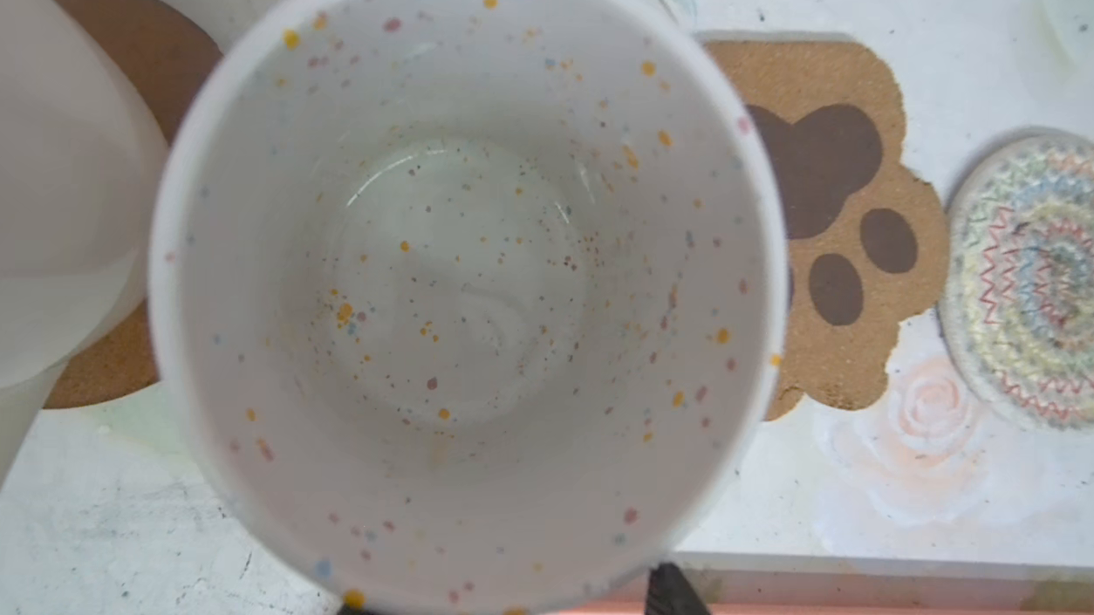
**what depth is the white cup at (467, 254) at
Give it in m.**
0.171 meters

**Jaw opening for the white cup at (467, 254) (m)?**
0.088 meters

